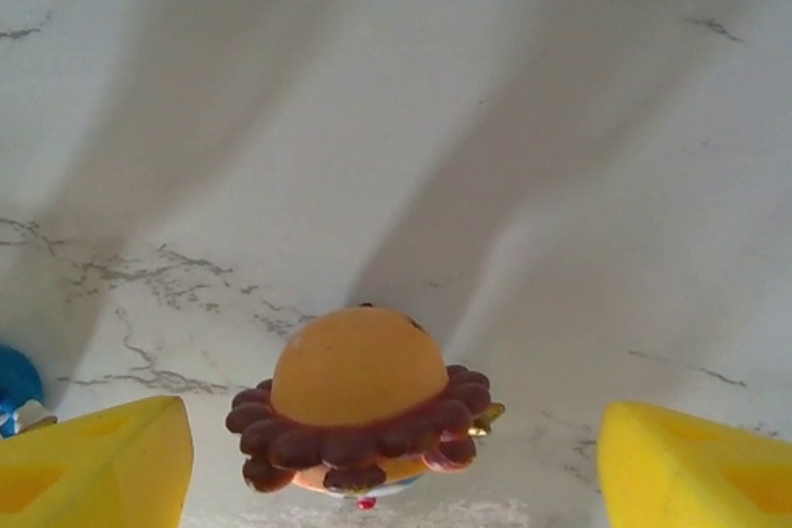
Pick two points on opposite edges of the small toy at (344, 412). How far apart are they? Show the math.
True size ≈ 3.6 cm
Endpoints: (244, 454), (460, 365)
Size in the image = √((460 - 244)² + (454 - 365)²) = 234 px
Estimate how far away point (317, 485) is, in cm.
8.2
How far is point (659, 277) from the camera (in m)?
0.122
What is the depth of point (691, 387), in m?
0.123
